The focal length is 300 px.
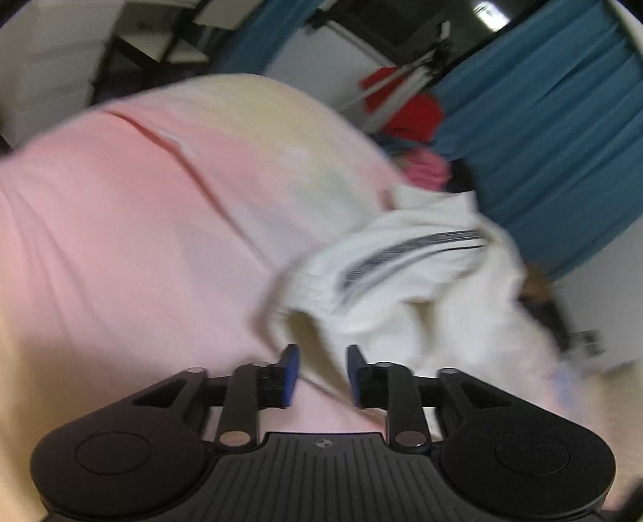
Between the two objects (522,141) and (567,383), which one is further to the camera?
(522,141)

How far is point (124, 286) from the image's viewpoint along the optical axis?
16.2 cm

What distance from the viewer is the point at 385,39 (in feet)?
4.109

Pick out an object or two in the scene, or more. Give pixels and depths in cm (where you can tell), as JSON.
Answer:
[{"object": "bedsheet", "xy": [121, 240], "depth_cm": 17.2}, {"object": "trousers", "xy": [406, 273]}]

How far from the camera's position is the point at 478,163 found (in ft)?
4.903

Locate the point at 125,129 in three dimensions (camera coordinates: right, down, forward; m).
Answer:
(-0.192, -0.146, 0.220)

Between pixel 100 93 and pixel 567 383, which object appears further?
pixel 100 93

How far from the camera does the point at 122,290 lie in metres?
0.160

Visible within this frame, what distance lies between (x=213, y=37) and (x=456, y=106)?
4.556ft

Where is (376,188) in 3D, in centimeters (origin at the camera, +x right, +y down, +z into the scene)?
(10.4, -16.7, 53.8)

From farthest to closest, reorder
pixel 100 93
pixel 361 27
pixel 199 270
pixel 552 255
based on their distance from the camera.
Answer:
1. pixel 552 255
2. pixel 361 27
3. pixel 100 93
4. pixel 199 270

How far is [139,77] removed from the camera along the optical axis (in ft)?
4.128

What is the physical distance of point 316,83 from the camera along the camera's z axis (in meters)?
1.453

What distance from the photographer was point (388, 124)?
4.083ft

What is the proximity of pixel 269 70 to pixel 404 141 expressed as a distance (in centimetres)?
90.4

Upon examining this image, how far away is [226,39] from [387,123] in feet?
2.859

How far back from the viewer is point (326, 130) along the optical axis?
53.5 cm

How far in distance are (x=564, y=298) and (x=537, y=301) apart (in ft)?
1.123
